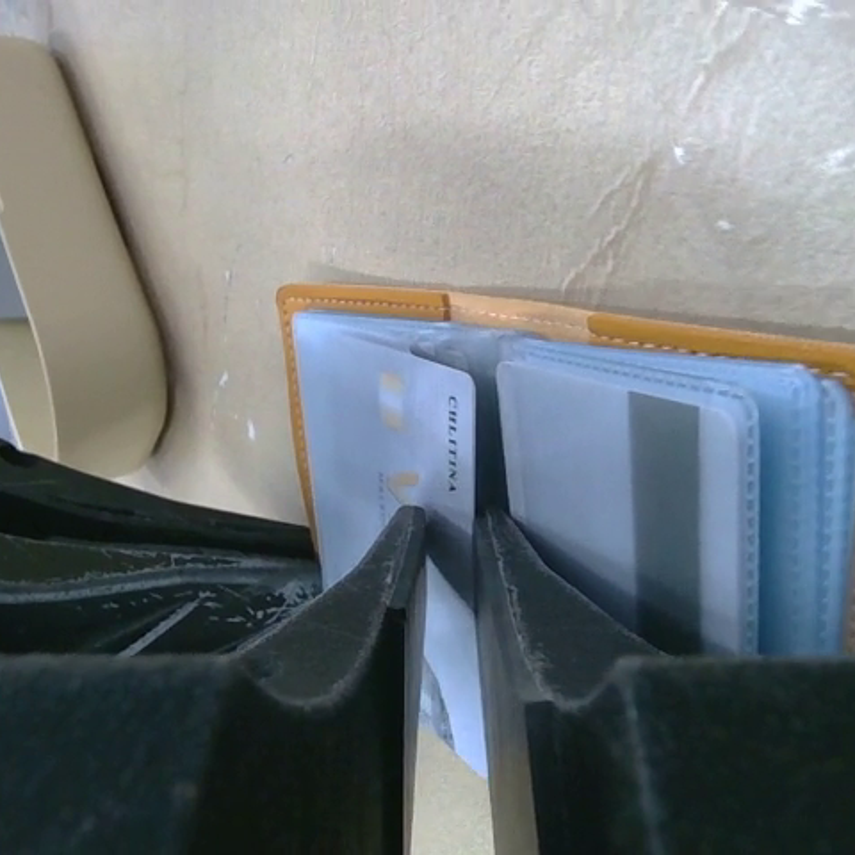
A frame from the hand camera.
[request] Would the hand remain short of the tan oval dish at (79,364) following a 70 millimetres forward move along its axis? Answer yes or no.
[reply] yes
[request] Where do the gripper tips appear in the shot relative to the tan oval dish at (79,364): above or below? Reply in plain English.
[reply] The gripper tips appear below the tan oval dish at (79,364) in the shot.
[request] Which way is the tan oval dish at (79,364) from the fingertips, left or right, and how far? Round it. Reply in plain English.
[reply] The sideways correction needed to align the end effector with the tan oval dish at (79,364) is 13 centimetres to the left.
